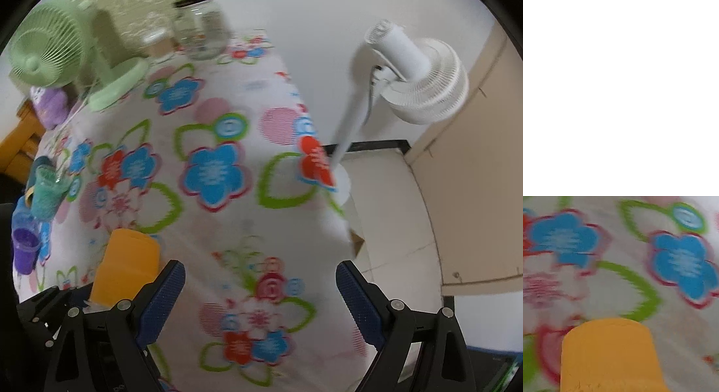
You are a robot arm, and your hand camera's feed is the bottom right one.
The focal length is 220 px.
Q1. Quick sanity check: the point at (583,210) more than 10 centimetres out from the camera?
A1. yes

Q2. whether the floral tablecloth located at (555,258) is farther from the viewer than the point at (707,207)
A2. no

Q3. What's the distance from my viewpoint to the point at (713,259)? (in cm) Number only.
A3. 21.7

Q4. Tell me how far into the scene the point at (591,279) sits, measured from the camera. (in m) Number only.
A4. 0.181

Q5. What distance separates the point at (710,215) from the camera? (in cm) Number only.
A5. 25.1

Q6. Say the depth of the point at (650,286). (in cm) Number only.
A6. 18.7

